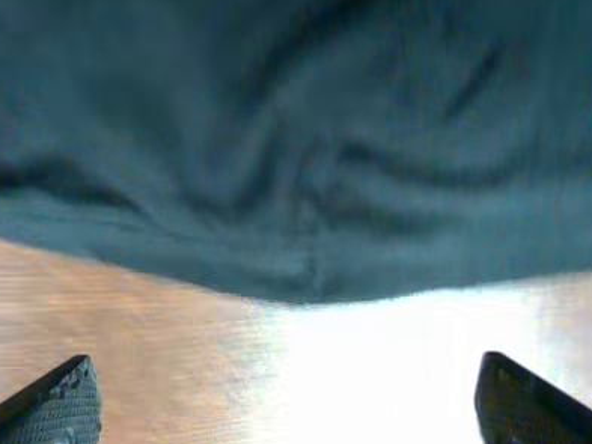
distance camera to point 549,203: 18 centimetres
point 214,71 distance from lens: 13 centimetres
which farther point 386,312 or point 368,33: Point 386,312
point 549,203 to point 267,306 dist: 11 centimetres
